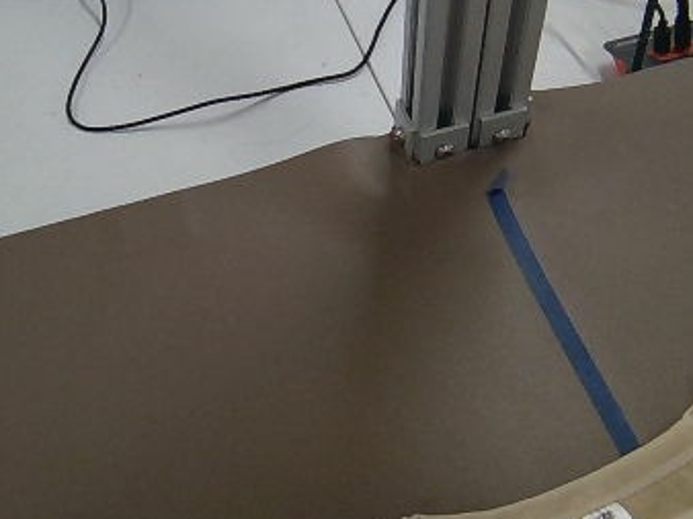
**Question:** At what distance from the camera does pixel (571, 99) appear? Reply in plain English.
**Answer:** The picture puts pixel (571, 99) at a depth of 22.0 inches.

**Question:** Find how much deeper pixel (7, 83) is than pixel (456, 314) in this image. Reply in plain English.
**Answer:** The front-to-back separation from pixel (456, 314) back to pixel (7, 83) is 10.3 inches.

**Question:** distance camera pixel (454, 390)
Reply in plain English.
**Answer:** Judging by eye, pixel (454, 390) is 17.7 inches from the camera.

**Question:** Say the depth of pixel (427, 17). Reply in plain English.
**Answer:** The z-distance from the camera to pixel (427, 17) is 17.7 inches.

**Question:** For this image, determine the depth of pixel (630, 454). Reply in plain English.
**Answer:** The camera sees pixel (630, 454) at a depth of 16.9 inches.

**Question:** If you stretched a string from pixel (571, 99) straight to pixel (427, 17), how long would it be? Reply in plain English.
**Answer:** Measured point to point, pixel (571, 99) and pixel (427, 17) are 5.6 inches apart.

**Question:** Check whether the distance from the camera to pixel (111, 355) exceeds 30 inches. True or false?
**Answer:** false

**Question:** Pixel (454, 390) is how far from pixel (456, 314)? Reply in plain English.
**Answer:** As the crow flies, pixel (456, 314) to pixel (454, 390) is 1.7 inches.

